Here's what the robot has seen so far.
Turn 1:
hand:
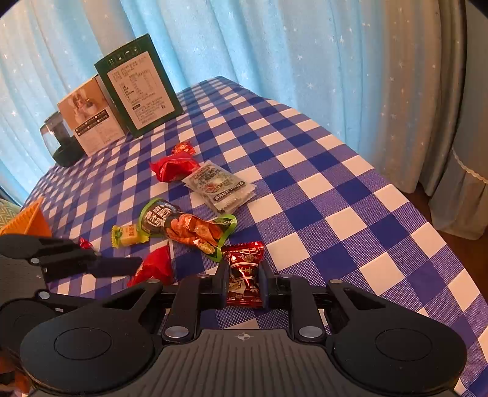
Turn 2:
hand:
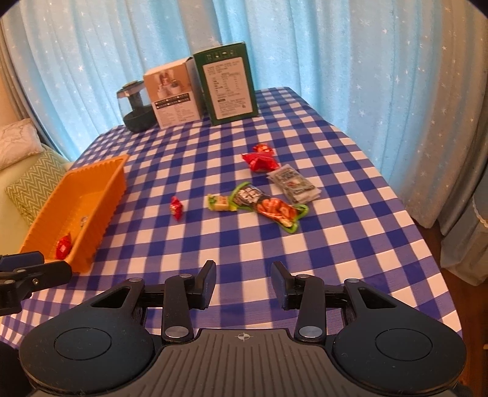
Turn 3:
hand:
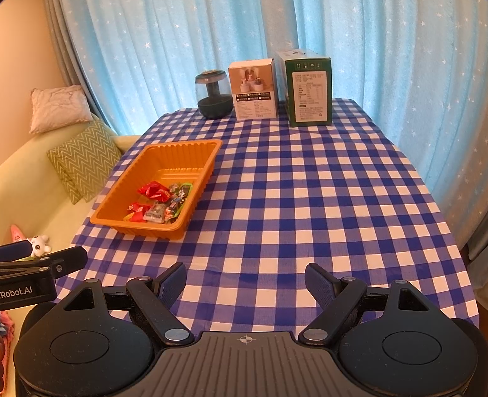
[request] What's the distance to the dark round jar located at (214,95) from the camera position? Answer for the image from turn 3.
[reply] The dark round jar located at (214,95) sits about 30.7 inches away.
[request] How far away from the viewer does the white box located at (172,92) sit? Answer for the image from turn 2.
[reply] It's 22.3 inches away.
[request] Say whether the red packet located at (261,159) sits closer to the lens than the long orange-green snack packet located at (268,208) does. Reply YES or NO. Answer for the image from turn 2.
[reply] NO.
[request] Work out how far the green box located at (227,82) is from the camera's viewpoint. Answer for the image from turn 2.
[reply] Looks like 19.4 inches.
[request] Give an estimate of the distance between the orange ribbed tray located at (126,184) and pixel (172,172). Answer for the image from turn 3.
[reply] 5.1 inches
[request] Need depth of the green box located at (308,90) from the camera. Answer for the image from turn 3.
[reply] It's about 23.1 inches away.
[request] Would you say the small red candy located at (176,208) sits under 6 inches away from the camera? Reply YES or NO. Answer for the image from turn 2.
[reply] NO.
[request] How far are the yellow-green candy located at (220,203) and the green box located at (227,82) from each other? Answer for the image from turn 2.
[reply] It's about 13.2 inches.
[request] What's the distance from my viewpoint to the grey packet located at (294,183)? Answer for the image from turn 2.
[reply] Somewhere near 13.1 inches.
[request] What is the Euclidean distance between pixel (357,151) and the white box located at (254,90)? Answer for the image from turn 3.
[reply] ~14.2 inches
